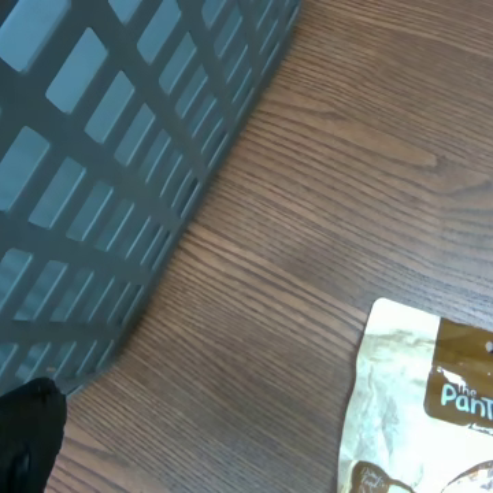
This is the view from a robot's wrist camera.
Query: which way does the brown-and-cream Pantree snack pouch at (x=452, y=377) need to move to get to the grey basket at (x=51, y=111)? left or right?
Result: left
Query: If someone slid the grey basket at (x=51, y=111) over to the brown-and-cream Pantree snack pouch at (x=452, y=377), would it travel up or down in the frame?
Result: down
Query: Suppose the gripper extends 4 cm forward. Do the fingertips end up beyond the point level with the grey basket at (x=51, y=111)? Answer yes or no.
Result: no
